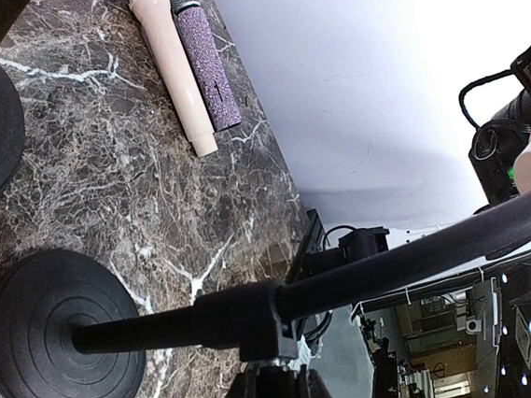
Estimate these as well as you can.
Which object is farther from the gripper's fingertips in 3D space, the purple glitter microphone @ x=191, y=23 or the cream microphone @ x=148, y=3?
purple glitter microphone

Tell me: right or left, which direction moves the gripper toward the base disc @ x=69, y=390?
left

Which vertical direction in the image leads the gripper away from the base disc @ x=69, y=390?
up

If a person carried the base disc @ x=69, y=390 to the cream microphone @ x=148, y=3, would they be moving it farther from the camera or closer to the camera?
farther

